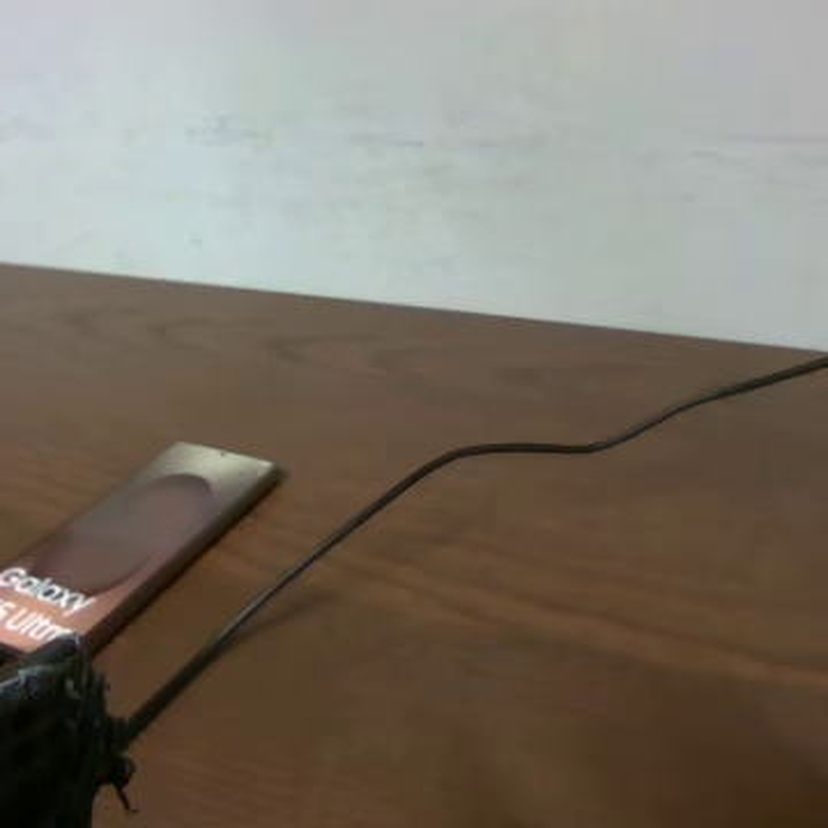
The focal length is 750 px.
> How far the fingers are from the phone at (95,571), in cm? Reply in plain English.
Straight-line range from the fingertips to the phone at (95,571): 30.8 centimeters.
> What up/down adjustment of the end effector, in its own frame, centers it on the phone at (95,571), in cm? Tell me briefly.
It's 14.3 centimeters down in the gripper's frame.
